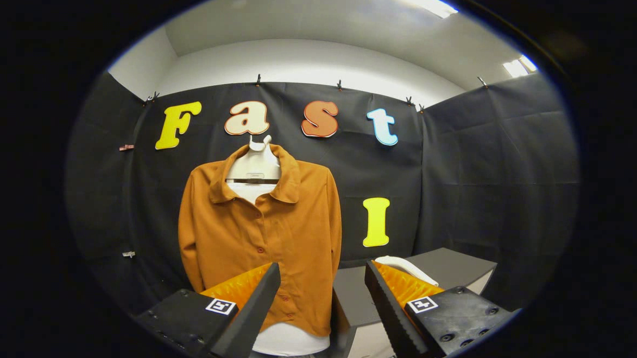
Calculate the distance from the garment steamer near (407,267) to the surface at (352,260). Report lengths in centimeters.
51.2 centimeters
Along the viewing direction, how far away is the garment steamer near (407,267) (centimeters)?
41.9 centimeters
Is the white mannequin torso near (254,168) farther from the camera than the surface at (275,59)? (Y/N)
N
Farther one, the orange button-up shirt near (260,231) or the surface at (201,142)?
The surface at (201,142)
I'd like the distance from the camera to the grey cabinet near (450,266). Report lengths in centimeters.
41.1 centimeters
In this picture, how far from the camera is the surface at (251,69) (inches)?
36.2 inches
